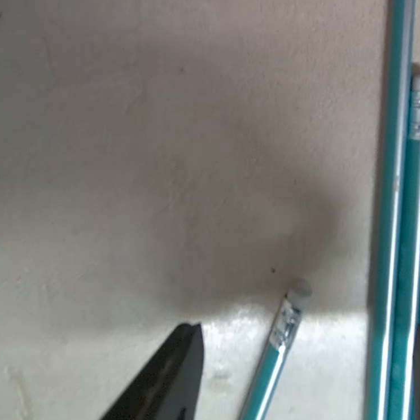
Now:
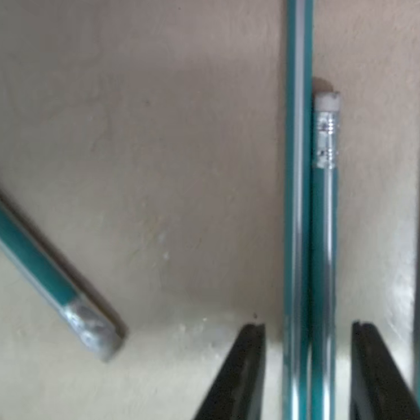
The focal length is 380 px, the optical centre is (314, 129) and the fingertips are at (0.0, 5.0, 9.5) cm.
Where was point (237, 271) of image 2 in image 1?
[258, 228]
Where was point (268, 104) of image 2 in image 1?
[292, 76]
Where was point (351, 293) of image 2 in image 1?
[360, 250]
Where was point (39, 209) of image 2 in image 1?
[69, 168]
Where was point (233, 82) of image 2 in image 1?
[261, 54]
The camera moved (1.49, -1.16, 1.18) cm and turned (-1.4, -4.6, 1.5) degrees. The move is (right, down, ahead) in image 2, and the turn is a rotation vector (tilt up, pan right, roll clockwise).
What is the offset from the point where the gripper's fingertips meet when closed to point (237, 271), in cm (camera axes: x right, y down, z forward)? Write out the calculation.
Match in image 1: (258, 228)
Lens distortion: small
Corrected for the turn = (258, 228) rotated by (1.4, 4.6, -1.5) degrees = (292, 218)
Disparity in x = 292 - 237 = 55 px
Pixels from centre = 292 - 314 = -22 px
Depth = (focal length * move right - pixels from centre * move ahead) / disparity = (380 * 1.49 - (-22) * 1.18) / 55 = (566.2 - (-25.96)) / 55 = 592.16 / 55 = 10.8 cm
Right of the camera ~ -2.2 cm
Down from the camera ~ 3.8 cm
From the fingertips = (right, down, depth) - fingertips = (-2.2, 3.8, 10.8) - (0.0, 5.0, 9.5) = (-2.2, -1.2, 1.3) cm
Between the fingers? no
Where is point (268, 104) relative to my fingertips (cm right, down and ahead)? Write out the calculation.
Match in image 1: (292, 76)
Lens distortion: small
Corrected for the turn = (292, 76) rotated by (1.4, 4.6, -1.5) degrees = (321, 67)
Disparity in x = 321 - 268 = 53 px
Pixels from centre = 321 - 314 = 7 px
Depth = (focal length * move right - pixels from centre * move ahead) / disparity = (380 * 1.49 - 7 * 1.18) / 53 = (566.2 - 8.26) / 53 = 557.94 / 53 = 10.5 cm
Right of the camera = (x - centre x) * depth / focal length = (268 - 314) * 10.5 / 380 = -1.3 cm
Down from the camera = (y - centre y) * depth / focal length = (104 - 129) * 10.5 / 380 = -0.7 cm
From the fingertips = (right, down, depth) - fingertips = (-1.3, -0.7, 10.5) - (0.0, 5.0, 9.5) = (-1.3, -5.7, 1.0) cm
Between the fingers? no
